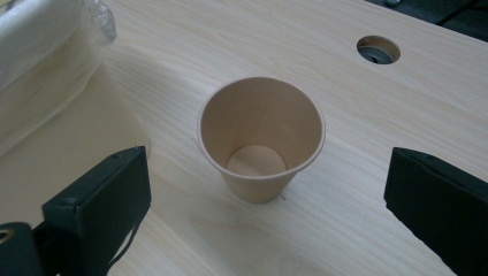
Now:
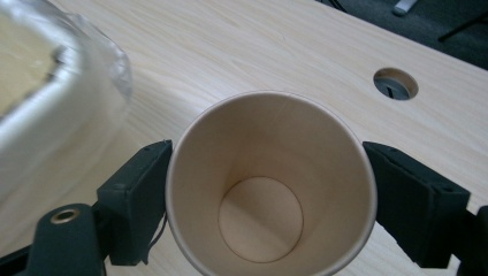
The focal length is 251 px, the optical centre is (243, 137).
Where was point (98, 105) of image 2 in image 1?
[77, 30]
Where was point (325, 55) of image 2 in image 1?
[309, 26]
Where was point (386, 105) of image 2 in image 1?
[368, 69]
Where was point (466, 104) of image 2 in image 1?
[447, 65]
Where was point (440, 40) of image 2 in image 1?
hidden
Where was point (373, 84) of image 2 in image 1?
[356, 51]
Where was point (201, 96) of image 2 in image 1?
[189, 66]
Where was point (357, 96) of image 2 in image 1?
[340, 61]
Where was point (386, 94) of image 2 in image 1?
[369, 60]
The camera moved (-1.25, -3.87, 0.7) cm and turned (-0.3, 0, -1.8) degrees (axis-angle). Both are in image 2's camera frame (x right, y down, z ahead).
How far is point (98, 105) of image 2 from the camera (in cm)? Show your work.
In image 1: (77, 30)
Lens distortion: small
Corrected for the turn = (77, 30) rotated by (0.3, 0, 1.8) degrees = (80, 23)
Shift in y = 23 - 105 = -82 px
Pixels from centre = 23 - 137 = -114 px
Depth = (focal length · move down - pixels from centre · move ahead) / shift = (251 · (-3.87) - (-114) · 0.7) / (-82) = (-971.37 - (-79.8)) / (-82) = -891.57 / (-82) = 10.9 cm
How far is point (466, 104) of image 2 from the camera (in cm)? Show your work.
In image 1: (447, 65)
Lens distortion: small
Corrected for the turn = (447, 65) rotated by (0.3, 0, 1.8) degrees = (449, 70)
Shift in y = 70 - 104 = -34 px
Pixels from centre = 70 - 137 = -67 px
Depth = (focal length · move down - pixels from centre · move ahead) / shift = (251 · (-3.87) - (-67) · 0.7) / (-34) = (-971.37 - (-46.9)) / (-34) = -924.47 / (-34) = 27.2 cm
